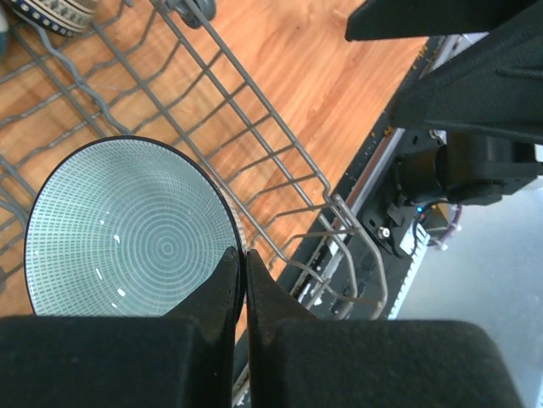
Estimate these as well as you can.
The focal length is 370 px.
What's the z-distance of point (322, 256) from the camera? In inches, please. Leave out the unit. 16.1
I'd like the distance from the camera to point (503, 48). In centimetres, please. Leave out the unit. 11.9
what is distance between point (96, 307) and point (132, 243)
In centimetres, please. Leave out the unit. 3.8
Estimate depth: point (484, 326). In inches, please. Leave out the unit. 21.7
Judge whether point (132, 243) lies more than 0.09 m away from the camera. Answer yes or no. Yes
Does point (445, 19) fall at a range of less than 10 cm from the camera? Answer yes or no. No
